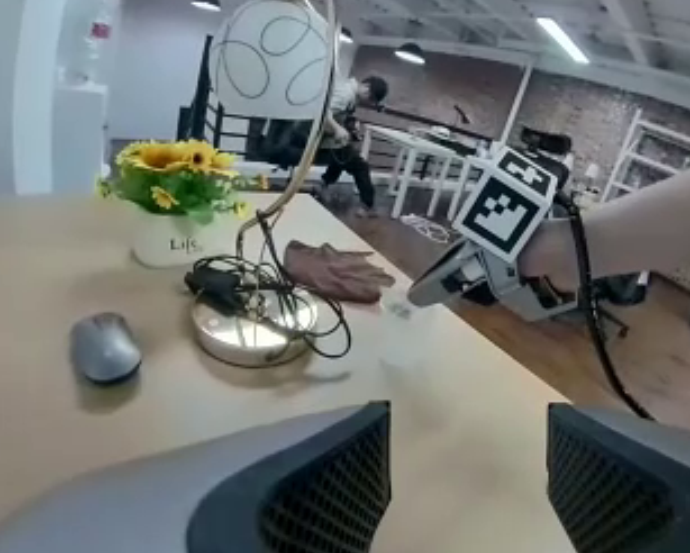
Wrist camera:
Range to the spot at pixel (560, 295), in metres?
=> 0.285m.
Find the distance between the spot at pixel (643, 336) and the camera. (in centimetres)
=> 199.8cm.
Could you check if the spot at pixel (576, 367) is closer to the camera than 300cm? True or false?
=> True.
